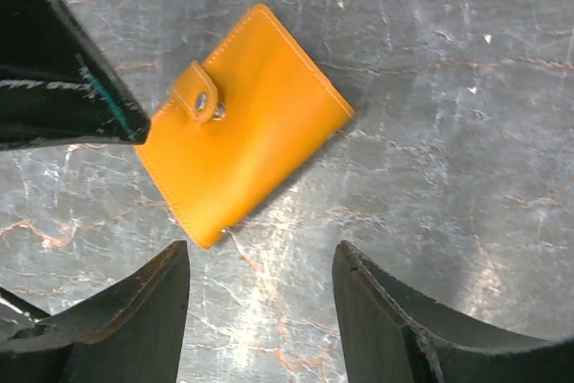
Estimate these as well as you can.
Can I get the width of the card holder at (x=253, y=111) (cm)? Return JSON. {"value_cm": 10.3}
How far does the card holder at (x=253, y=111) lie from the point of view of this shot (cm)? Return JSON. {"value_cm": 21.3}
